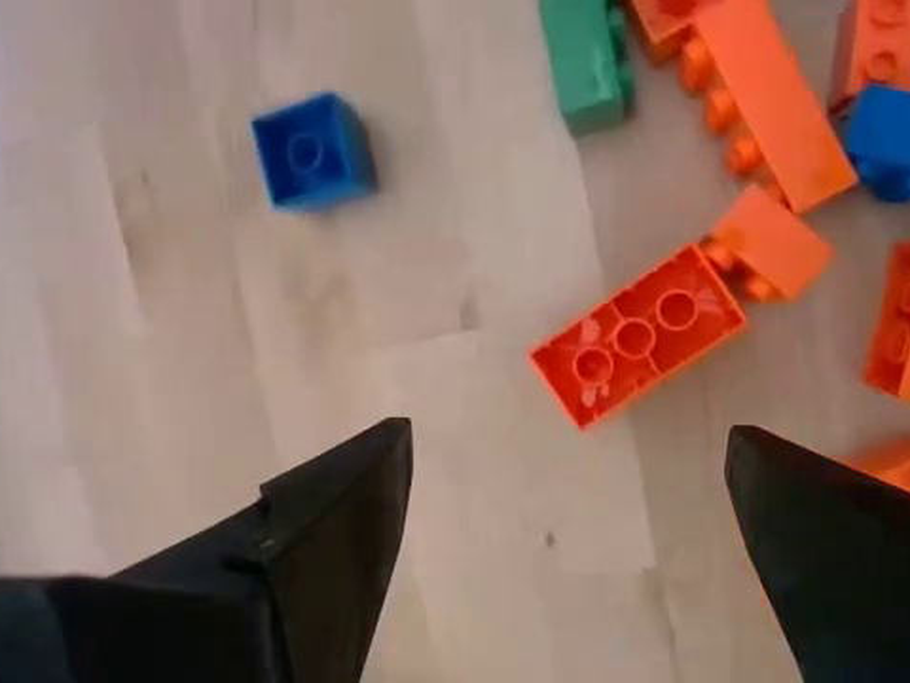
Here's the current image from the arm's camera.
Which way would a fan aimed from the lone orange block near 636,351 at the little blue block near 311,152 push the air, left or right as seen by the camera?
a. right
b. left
b.
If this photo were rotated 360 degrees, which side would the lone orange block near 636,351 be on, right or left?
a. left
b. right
b.
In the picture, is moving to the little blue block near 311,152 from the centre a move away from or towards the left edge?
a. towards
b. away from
a.
